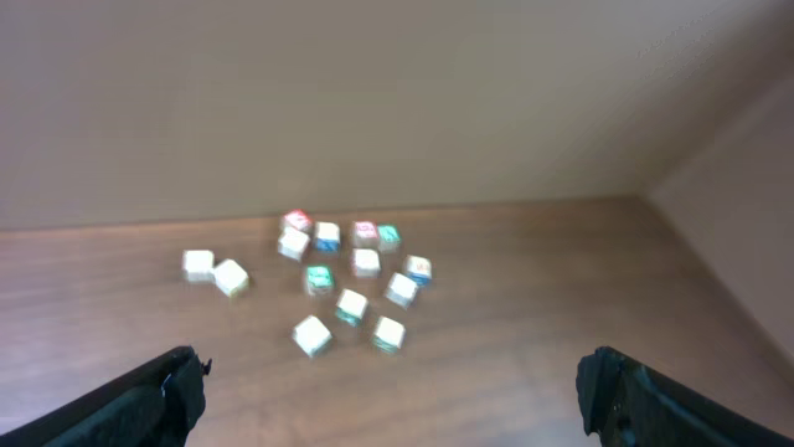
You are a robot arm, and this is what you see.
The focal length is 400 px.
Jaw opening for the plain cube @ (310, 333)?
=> 0.043 metres.
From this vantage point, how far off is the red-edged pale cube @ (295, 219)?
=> 0.600 metres.
